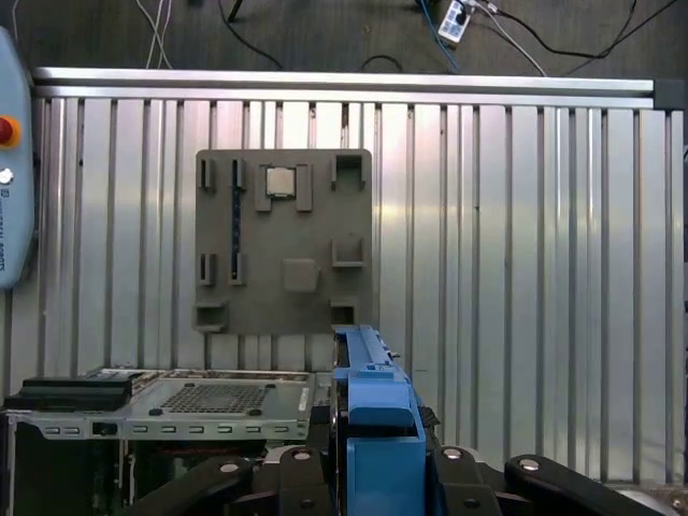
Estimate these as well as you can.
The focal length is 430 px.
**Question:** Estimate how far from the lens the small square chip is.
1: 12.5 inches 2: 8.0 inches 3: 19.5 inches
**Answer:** 3

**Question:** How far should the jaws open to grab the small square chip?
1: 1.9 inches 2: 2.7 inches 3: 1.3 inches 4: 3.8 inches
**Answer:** 3

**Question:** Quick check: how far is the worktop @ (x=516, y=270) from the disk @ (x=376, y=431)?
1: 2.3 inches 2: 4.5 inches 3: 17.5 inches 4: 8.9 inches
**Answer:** 3

